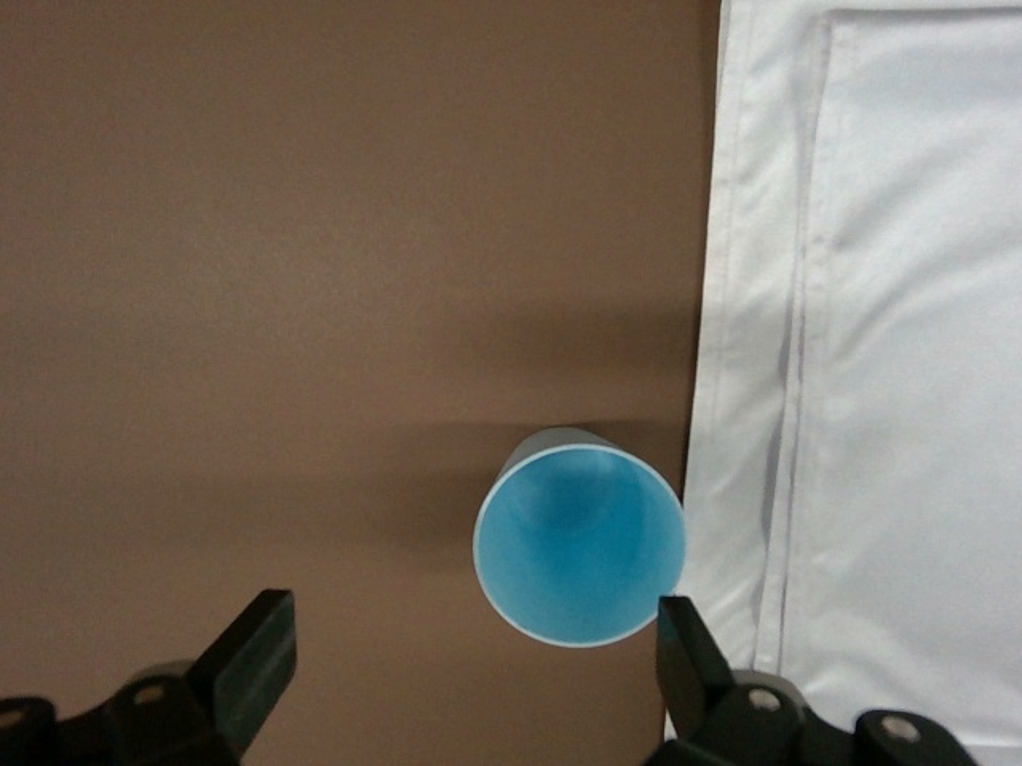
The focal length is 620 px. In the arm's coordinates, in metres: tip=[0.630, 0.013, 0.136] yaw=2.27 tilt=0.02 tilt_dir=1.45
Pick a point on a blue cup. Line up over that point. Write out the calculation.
Blue cup: at (580, 527)
Going straight down, the gripper lands at: (486, 535)
Error right in the image ≈ 0.043 m
Error up in the image ≈ -0.020 m
Image right, in the arm's axes = (cos(yaw), sin(yaw)) = (cos(2.27), sin(2.27)) = (-0.644, 0.765)
Image up, in the arm's axes = (-sin(yaw), cos(yaw)) = (-0.765, -0.644)
Move = error right × image right + error up × image up = 0.043 × (-0.644, 0.765) + (-0.020) × (-0.765, -0.644) = (-0.012, 0.046) m
Goal = tip + move = (0.630, 0.013) + (-0.012, 0.046) = (0.618, 0.059) m
Distance to move = √((-0.012)² + 0.046²) = 0.048 m
Already lined up (within 0.02 m)? 0.048 ≥ 0.02, so no
